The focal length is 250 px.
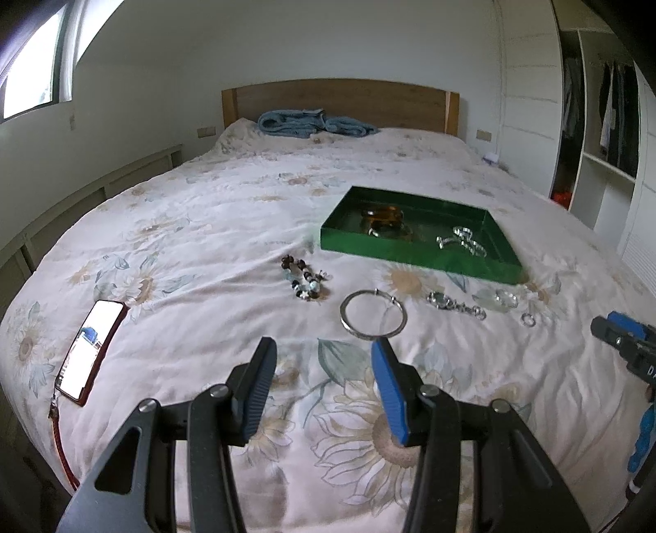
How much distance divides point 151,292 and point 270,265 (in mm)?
172

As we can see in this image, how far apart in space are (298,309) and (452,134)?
203.6 cm

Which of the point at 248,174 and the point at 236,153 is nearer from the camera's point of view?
the point at 248,174

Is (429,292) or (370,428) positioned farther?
(429,292)

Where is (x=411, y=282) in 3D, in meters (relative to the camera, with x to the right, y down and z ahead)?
(0.105, 0.008, 0.294)

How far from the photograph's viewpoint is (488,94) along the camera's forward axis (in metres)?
1.375

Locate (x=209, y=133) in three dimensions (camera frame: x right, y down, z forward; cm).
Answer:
(-94.8, -116.9, 167.1)

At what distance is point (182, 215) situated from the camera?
1.611 ft

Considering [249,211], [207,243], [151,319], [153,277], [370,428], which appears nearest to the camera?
[370,428]

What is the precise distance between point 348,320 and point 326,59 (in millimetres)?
1978

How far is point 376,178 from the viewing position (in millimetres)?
678

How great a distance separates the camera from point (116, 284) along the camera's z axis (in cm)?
29.6

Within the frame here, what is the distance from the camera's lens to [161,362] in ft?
0.669

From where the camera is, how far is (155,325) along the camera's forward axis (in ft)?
0.789

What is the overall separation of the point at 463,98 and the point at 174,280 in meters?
2.292

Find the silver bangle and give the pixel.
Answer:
[373, 314]

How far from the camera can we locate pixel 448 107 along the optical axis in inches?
57.49

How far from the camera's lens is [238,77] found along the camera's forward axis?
1.404 metres
